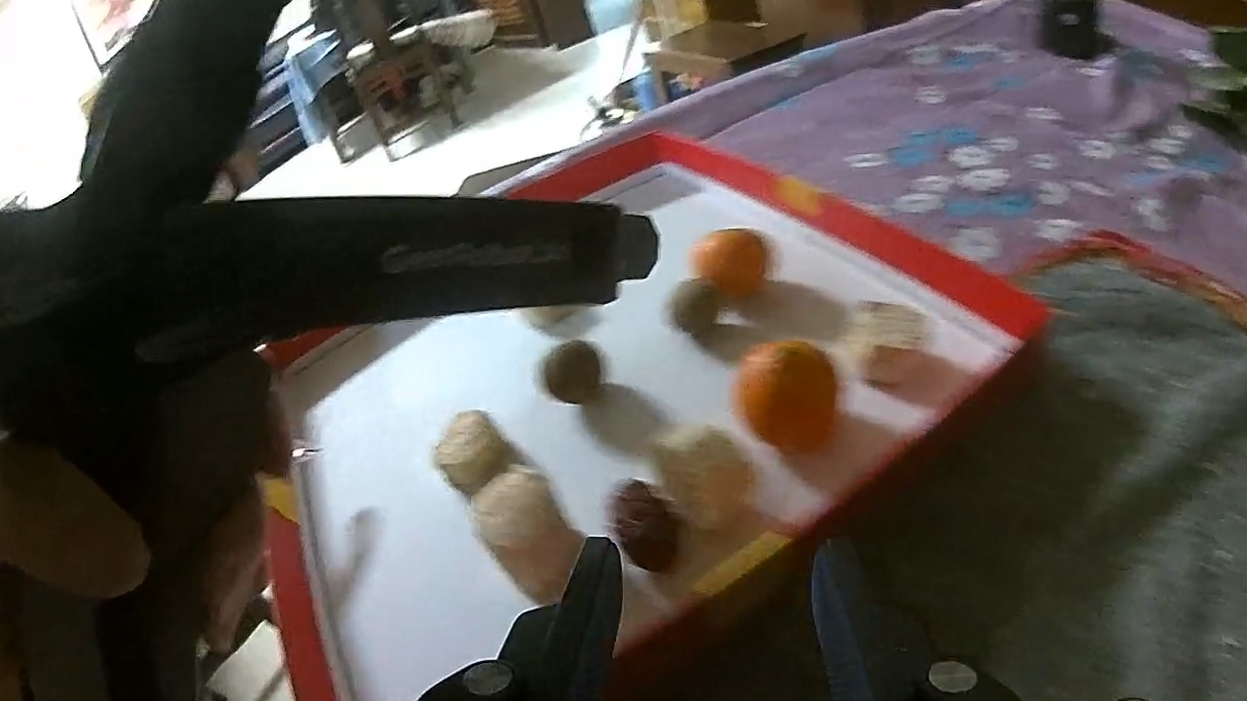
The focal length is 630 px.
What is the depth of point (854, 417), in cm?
20.6
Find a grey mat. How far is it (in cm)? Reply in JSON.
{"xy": [1113, 491], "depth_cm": 17.0}
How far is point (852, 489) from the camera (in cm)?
15.5
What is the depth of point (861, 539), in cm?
18.1
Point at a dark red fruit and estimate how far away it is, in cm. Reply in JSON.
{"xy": [646, 521], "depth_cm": 17.4}
